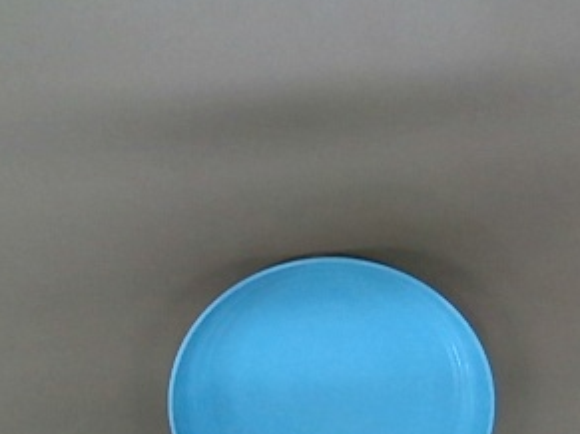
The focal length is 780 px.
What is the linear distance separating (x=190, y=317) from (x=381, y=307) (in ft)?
0.390

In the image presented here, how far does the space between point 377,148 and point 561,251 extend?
129 millimetres

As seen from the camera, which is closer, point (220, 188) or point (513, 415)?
point (220, 188)

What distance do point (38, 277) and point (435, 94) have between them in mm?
265

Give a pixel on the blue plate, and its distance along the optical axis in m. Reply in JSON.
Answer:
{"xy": [333, 401], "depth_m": 0.491}

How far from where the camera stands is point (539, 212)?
1.495 ft

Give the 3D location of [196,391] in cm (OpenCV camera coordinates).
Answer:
(-5.7, 10.7, 48.6)

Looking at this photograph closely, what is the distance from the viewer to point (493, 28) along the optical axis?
0.428 m

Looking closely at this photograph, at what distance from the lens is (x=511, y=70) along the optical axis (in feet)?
1.422

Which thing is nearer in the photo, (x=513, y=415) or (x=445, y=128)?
(x=445, y=128)

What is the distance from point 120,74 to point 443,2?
18.9 centimetres

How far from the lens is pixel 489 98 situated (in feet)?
1.439

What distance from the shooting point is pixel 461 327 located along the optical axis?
18.05 inches

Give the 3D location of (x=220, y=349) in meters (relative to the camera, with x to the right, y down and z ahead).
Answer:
(-0.042, 0.081, 0.482)

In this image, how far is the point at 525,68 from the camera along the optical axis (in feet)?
1.419

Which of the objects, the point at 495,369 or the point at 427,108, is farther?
the point at 495,369

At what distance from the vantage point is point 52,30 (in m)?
0.443

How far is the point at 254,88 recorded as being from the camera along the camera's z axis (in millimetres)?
446
